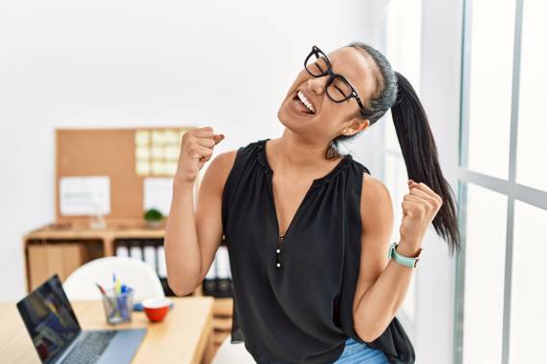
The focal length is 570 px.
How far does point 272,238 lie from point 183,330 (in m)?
0.85

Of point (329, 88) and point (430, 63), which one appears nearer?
point (329, 88)

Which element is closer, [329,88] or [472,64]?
[329,88]

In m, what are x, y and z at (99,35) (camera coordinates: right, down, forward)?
(-1.02, -0.86, 3.32)

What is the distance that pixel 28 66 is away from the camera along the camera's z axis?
3.38 m

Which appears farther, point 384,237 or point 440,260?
point 440,260

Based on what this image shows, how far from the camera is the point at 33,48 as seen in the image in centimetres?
336

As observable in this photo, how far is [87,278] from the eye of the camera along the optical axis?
2.36 m

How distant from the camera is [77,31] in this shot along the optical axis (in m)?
3.33

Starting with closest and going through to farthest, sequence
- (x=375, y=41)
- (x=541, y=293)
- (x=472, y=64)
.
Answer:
1. (x=541, y=293)
2. (x=472, y=64)
3. (x=375, y=41)

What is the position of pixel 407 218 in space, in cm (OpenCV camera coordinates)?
(24, 6, 99)

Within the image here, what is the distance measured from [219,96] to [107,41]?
0.73m

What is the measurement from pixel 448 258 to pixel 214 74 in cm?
211

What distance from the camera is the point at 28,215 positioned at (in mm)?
3468

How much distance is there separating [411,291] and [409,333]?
17cm

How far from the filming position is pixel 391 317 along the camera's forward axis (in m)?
1.10

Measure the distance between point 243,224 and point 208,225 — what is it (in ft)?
0.27

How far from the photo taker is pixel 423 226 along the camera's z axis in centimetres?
100

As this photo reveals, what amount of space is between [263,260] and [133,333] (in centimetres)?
85

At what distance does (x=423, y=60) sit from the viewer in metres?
1.77

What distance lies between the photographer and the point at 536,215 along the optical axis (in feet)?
3.44

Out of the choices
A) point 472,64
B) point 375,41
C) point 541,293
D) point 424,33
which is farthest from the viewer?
point 375,41

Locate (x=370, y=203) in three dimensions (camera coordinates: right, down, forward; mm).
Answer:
(194, 44, 1133)
